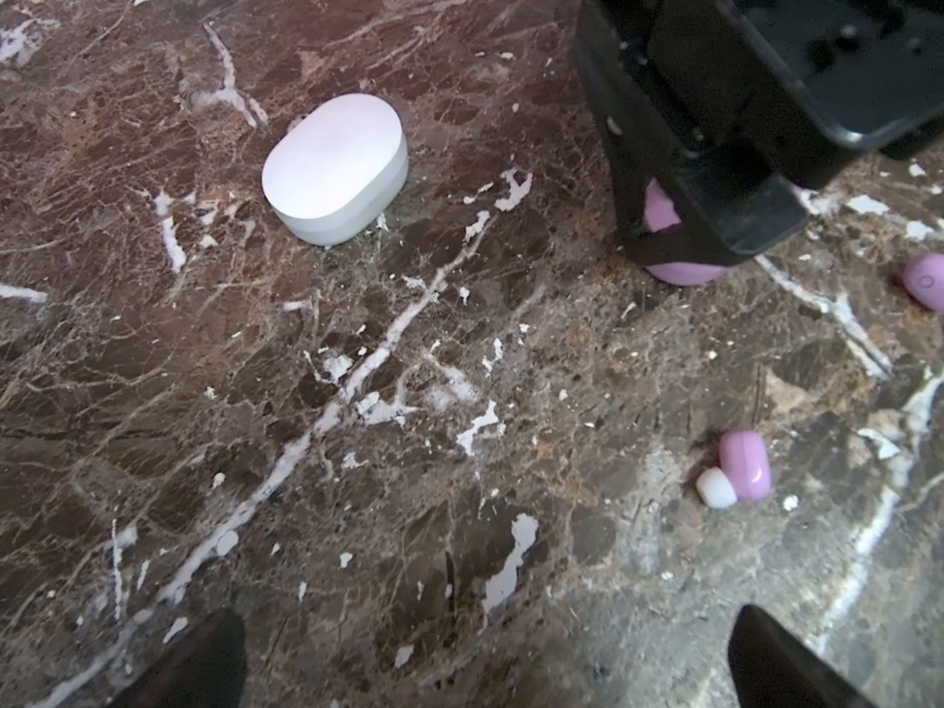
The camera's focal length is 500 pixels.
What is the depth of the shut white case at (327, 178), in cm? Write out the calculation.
Real size ≈ 5.9 cm
Opposite edges: (282, 221), (397, 114)
Size in pixels = sqrt((397 - 282)^2 + (221 - 114)^2) = 157 px
Distance = focal length * real size / size in pixels = 500 * 5.9 / 157 = 18.8 cm
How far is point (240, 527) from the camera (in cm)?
17.2
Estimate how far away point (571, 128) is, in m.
0.22
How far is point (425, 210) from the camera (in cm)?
21.0
